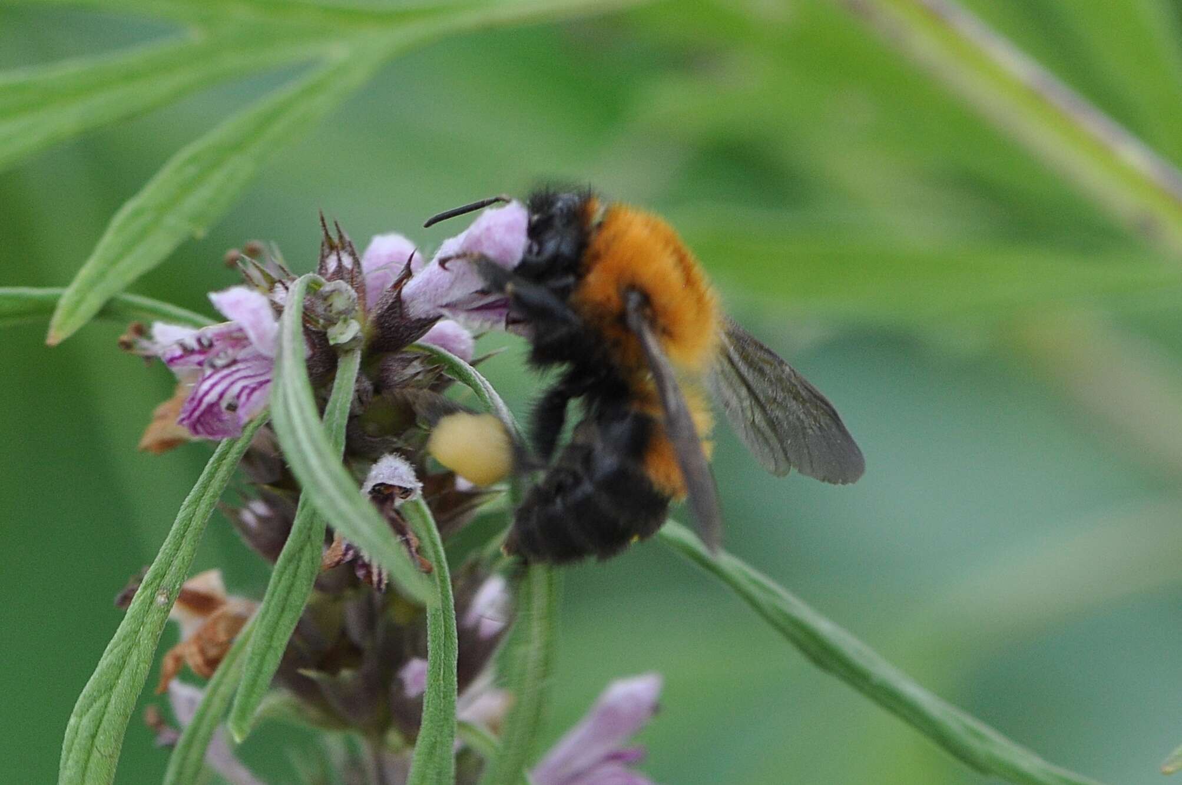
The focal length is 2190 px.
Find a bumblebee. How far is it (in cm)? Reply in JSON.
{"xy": [639, 381], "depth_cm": 9.6}
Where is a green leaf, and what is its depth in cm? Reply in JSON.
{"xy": [291, 569], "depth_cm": 7.8}
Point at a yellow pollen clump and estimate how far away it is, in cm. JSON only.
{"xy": [473, 447], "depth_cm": 8.4}
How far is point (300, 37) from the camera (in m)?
0.11
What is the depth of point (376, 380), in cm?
8.6
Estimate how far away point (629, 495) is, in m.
0.09
